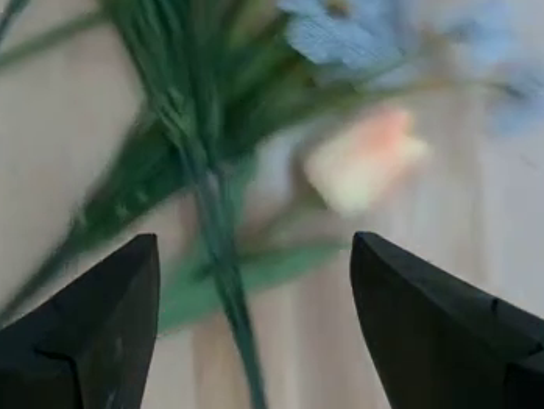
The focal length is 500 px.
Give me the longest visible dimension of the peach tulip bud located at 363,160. Maybe 4.4 cm.
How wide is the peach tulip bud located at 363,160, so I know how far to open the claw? Maybe 2.9 cm.
